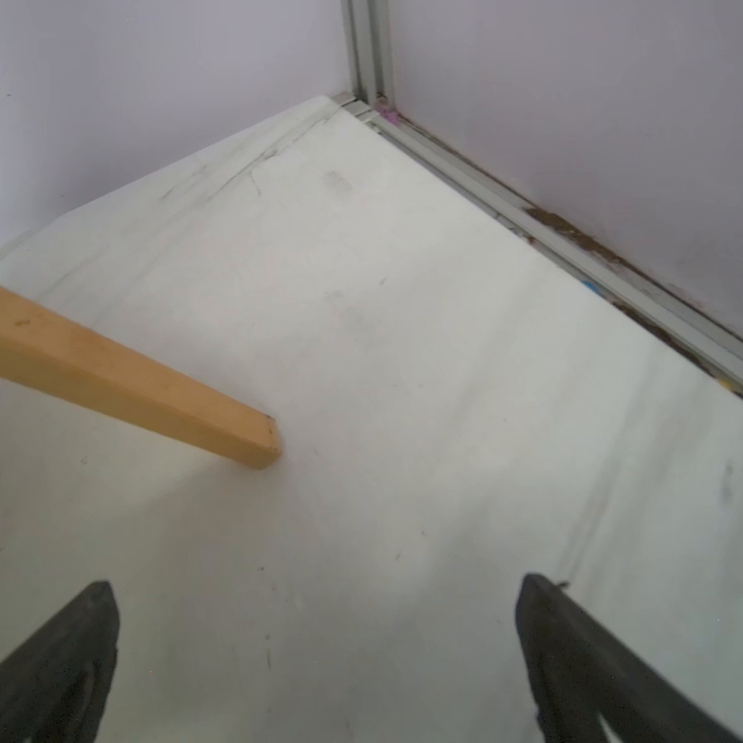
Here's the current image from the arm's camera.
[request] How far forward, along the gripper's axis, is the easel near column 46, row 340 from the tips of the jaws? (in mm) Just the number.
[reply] 42
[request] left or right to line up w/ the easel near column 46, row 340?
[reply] left
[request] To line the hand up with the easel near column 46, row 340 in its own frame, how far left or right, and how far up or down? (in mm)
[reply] left by 74, then up by 42
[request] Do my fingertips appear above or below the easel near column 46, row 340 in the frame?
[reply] below
